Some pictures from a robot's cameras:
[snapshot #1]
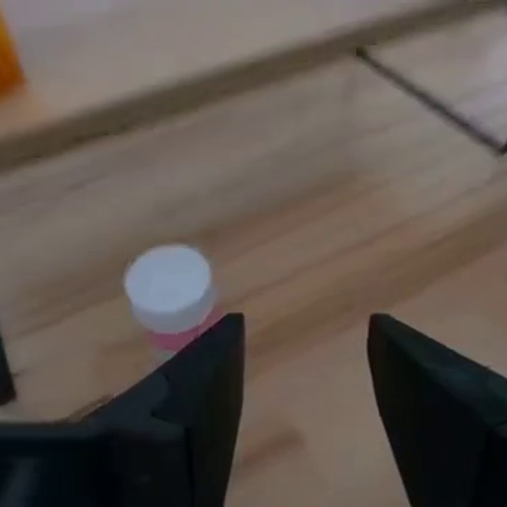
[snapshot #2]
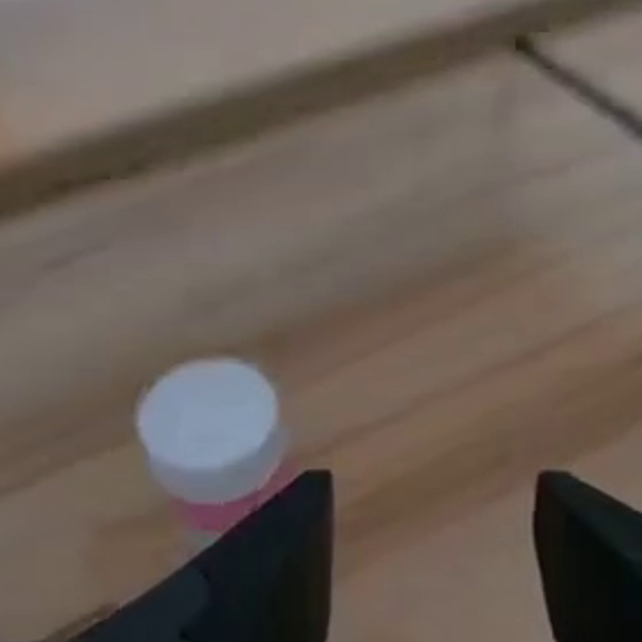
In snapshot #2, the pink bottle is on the left.
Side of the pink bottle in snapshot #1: left.
